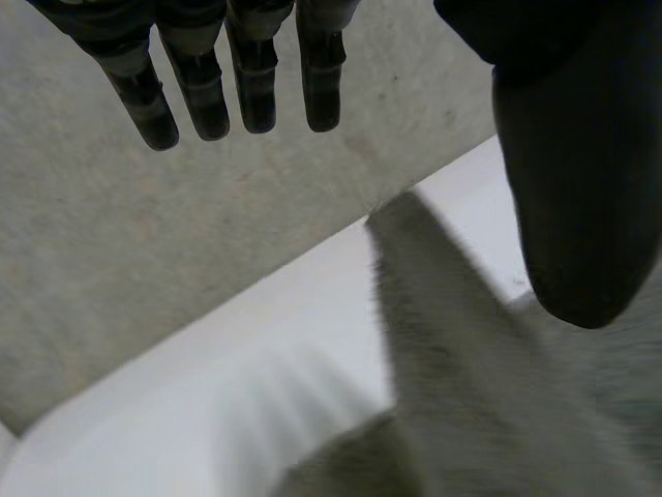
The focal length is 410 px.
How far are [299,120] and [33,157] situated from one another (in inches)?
13.31

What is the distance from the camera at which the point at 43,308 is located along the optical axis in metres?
0.501

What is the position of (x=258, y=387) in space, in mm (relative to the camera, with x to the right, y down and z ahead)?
(-67, 123, 367)

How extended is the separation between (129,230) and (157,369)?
0.182m

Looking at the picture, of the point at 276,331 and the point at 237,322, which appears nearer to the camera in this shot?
the point at 276,331

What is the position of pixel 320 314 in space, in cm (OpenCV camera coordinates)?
(-1.3, 6.7, 43.5)

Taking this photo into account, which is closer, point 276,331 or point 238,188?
point 276,331

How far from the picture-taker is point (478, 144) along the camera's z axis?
0.734m

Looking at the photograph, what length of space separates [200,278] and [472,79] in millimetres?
569

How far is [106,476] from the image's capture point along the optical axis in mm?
346

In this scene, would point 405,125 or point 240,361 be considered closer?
point 240,361

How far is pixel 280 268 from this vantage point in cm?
61.4

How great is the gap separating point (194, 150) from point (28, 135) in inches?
7.33

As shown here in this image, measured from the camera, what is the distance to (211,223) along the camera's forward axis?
568mm

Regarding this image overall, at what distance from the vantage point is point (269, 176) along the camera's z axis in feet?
1.939

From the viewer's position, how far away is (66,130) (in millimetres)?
484

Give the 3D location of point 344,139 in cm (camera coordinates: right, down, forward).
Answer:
(2.0, -17.5, 63.1)

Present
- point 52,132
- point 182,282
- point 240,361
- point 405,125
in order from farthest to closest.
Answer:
point 405,125 → point 182,282 → point 52,132 → point 240,361

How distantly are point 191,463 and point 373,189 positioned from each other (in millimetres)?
473

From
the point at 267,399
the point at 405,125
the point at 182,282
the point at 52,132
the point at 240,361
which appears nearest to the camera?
the point at 267,399

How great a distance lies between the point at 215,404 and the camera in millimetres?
372

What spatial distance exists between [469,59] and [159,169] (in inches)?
21.49

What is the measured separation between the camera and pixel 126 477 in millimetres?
334
